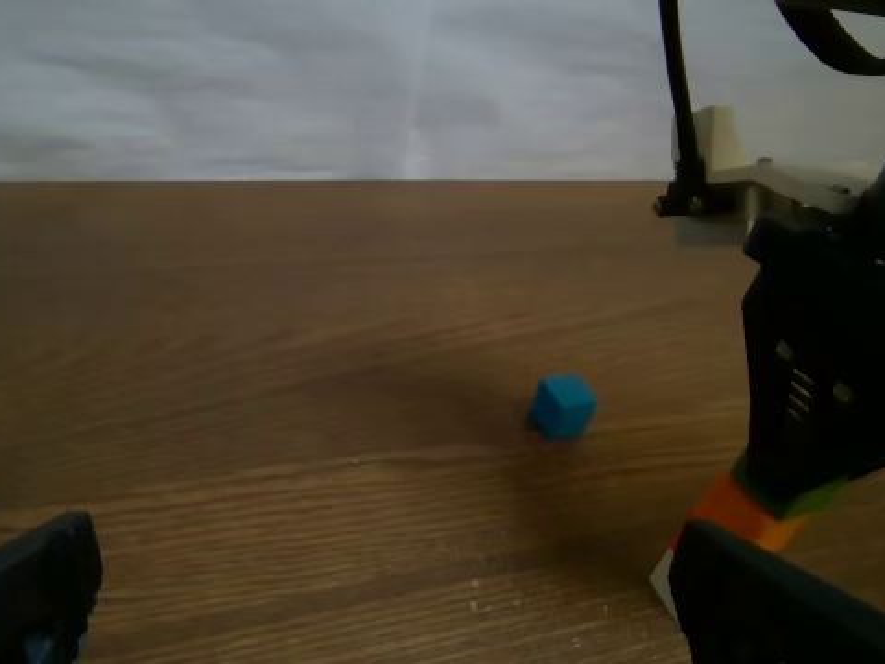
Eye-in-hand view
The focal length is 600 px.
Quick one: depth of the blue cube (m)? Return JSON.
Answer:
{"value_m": 0.354}
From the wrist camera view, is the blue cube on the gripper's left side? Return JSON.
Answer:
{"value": false}
